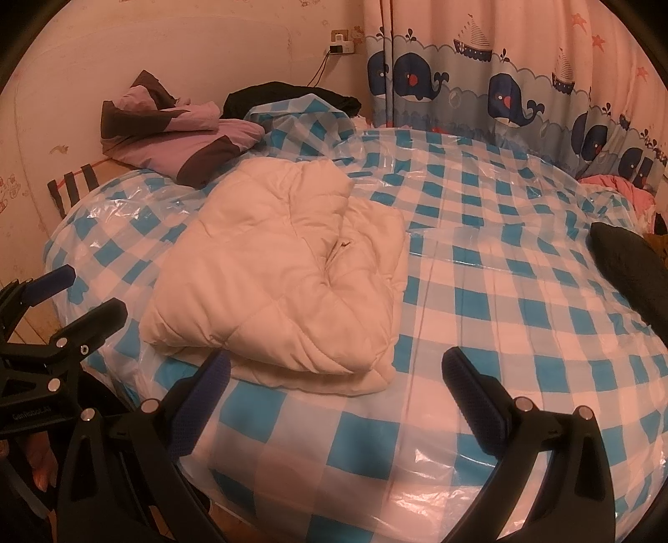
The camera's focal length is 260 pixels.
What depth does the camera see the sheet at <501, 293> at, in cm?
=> Around 34.7 cm.
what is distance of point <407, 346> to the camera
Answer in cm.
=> That's 28.5 cm.
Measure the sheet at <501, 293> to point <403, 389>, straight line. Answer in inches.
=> The distance is about 9.6 in.
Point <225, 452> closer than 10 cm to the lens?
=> no
